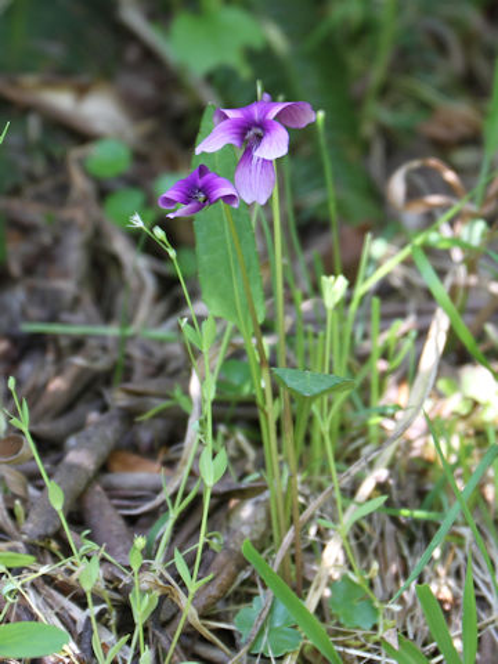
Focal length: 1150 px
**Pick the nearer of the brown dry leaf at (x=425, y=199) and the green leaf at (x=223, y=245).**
the green leaf

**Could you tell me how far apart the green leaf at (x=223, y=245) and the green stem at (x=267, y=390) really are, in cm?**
3.7 cm

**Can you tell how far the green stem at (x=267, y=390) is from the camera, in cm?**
22.7 cm

